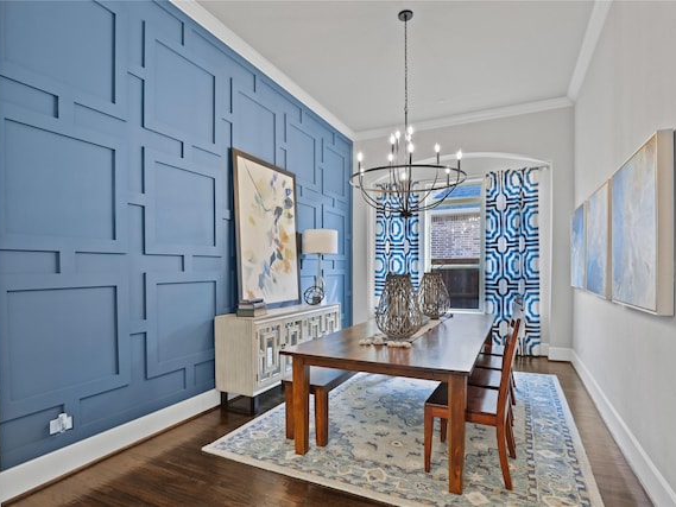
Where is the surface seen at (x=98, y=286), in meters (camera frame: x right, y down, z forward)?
(-1.42, 0.20, 2.33)

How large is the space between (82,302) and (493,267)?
4744mm

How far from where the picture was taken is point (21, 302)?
1.96 m

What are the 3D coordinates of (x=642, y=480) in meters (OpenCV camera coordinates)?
(1.60, 1.19, 2.14)

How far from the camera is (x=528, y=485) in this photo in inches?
81.2

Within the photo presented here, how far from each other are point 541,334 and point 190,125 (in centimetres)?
475

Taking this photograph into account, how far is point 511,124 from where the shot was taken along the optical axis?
16.7 feet

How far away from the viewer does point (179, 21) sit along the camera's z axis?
297 cm

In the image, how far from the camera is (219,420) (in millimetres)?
2953

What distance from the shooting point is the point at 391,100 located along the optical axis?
15.7ft

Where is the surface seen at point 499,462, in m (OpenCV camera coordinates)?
(0.88, 1.14, 2.20)

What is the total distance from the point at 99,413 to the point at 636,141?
355cm

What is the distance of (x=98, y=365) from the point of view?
234cm

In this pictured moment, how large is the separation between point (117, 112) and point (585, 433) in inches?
147

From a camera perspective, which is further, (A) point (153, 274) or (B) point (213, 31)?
(B) point (213, 31)

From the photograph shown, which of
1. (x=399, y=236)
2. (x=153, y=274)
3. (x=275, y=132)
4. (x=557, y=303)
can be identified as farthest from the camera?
(x=399, y=236)

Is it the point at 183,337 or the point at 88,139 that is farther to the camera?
the point at 183,337

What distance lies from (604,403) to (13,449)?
377 centimetres

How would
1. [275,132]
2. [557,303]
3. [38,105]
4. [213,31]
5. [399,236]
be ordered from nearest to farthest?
[38,105]
[213,31]
[275,132]
[557,303]
[399,236]

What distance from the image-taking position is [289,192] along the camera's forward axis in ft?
14.2

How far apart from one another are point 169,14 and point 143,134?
3.19 feet

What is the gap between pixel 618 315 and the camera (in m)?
2.77

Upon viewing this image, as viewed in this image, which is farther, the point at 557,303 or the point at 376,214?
the point at 376,214
